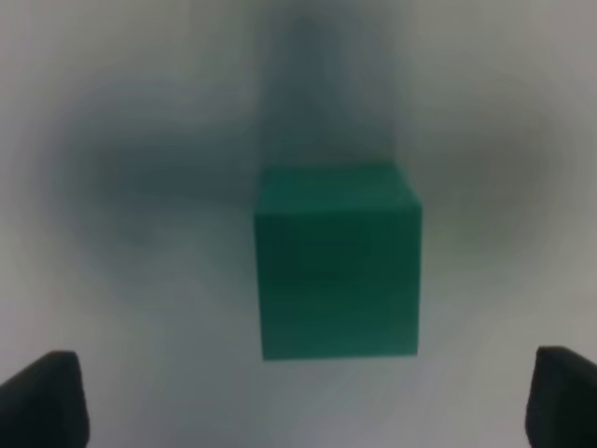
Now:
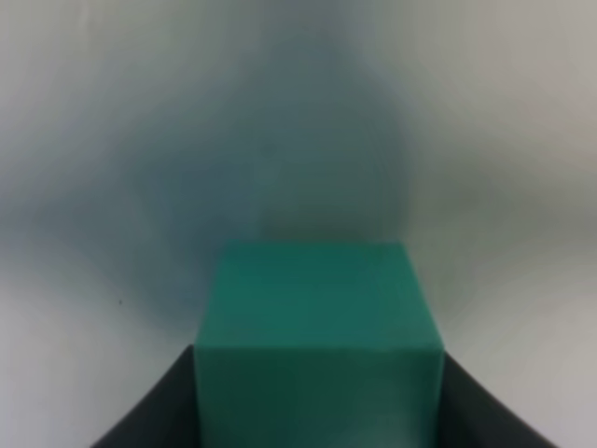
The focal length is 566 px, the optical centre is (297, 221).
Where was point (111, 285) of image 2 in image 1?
[164, 212]
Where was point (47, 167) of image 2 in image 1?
[135, 107]
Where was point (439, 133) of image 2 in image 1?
[438, 123]
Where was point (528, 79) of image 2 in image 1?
[507, 91]
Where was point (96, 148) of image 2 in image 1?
[177, 98]
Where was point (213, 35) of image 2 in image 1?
[284, 24]
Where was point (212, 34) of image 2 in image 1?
[283, 23]
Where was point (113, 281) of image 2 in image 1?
[166, 209]
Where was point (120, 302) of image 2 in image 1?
[168, 229]
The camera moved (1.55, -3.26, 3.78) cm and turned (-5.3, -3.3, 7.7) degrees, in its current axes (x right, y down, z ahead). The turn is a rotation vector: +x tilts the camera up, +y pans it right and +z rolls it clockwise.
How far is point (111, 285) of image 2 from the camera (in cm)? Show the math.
In image 1: (164, 212)
Lens distortion: small
With the camera's turn undone = (164, 212) rotated by (5.3, 3.3, -7.7) degrees = (194, 176)
Shift in y = 176 − 285 = -109 px
Pixels from centre = 176 − 221 = -45 px
Depth = (focal length × move down − pixels from centre × move ahead) ÷ shift = (566 × (-3.26) − (-45) × 3.78) ÷ (-109) = (-1845.16 − (-170.1)) ÷ (-109) = -1675.06 ÷ (-109) = 15.4 cm
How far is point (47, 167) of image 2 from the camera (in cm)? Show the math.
In image 1: (135, 107)
Lens distortion: small
With the camera's turn undone = (135, 107) rotated by (5.3, 3.3, -7.7) degrees = (149, 75)
Shift in x = 149 − 47 = 102 px
Pixels from centre = 149 − 297 = -148 px
Depth = (focal length × move right − pixels from centre × move ahead) ÷ shift = (566 × 1.55 − (-148) × 3.78) ÷ 102 = (877.3 − (-559.44)) ÷ 102 = 1436.74 ÷ 102 = 14.1 cm
